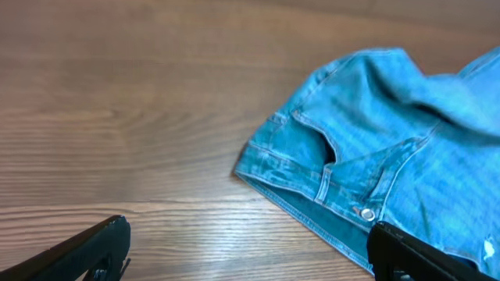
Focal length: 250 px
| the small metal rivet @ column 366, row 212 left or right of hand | right |
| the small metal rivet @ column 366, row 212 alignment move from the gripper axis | right 5.8 inches / down 6.0 inches |
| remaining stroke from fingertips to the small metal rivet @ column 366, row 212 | 7.1 inches |
